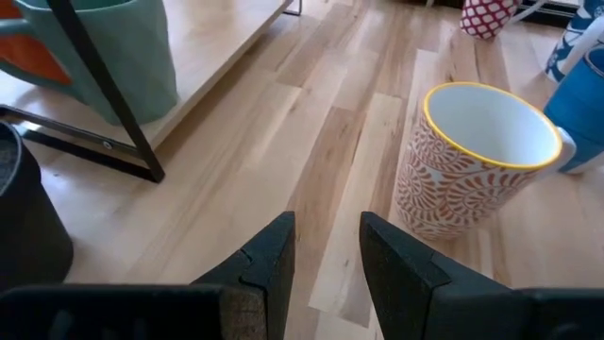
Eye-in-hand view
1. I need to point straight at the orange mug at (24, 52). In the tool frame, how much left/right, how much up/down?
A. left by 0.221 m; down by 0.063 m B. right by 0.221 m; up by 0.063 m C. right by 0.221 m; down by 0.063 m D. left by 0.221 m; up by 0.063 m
D. left by 0.221 m; up by 0.063 m
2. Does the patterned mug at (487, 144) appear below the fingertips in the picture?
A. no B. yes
A. no
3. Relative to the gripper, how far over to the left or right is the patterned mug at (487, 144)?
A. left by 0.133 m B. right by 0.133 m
B. right by 0.133 m
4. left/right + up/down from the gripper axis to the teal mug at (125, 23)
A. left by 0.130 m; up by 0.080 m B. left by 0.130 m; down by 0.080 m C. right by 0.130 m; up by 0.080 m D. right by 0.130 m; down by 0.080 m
A. left by 0.130 m; up by 0.080 m
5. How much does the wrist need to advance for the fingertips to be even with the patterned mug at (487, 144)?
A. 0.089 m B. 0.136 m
B. 0.136 m
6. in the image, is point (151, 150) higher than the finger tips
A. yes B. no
A. yes
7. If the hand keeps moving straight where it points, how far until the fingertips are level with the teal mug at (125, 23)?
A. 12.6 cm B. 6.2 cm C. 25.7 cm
A. 12.6 cm
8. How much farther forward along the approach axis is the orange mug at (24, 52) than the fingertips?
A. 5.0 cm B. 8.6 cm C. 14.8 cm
C. 14.8 cm
